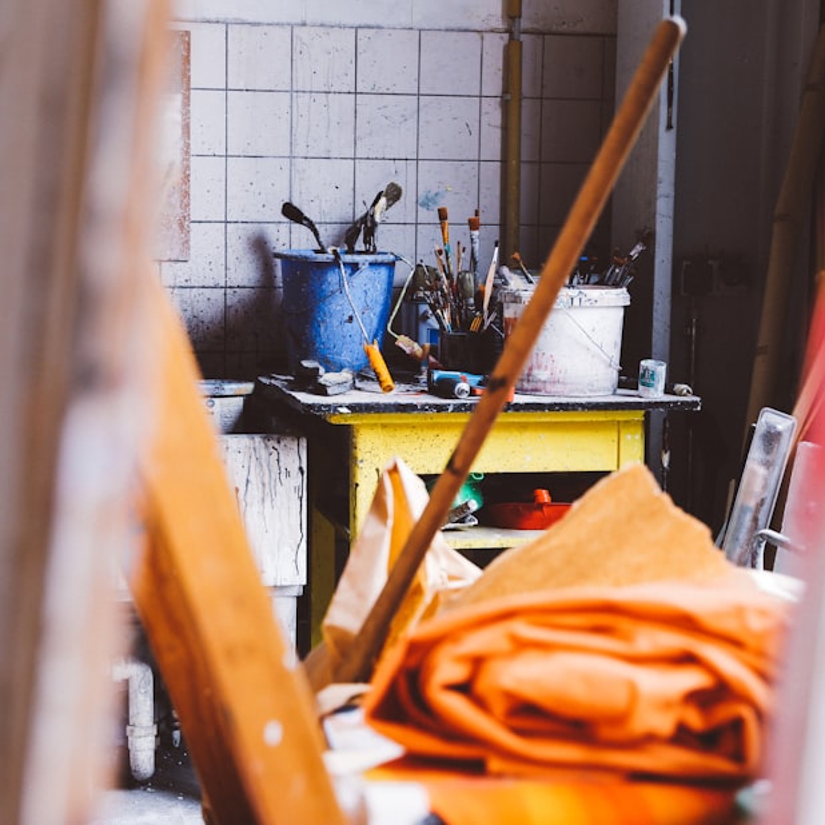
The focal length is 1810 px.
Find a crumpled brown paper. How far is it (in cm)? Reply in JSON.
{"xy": [379, 560], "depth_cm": 308.5}
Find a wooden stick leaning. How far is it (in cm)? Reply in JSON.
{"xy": [517, 349], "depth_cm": 281.2}
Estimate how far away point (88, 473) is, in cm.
198.2
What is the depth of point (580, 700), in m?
2.571
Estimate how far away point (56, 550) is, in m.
1.986
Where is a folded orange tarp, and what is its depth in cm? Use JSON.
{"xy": [592, 681], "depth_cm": 256.3}
